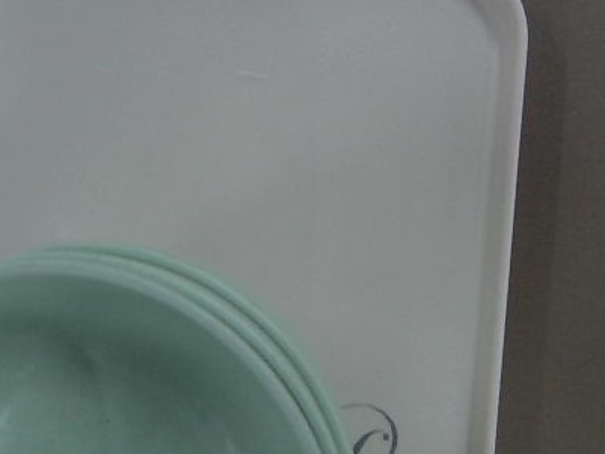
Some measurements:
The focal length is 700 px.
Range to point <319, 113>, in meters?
It's 0.243m away.
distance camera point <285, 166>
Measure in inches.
It's 9.6in away.
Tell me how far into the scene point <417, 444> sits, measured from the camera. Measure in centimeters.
Close to 23.9cm.
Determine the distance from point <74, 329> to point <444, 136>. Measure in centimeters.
approx 13.5cm
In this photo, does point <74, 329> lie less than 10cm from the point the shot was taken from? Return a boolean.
False
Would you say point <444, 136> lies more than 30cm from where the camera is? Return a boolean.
False
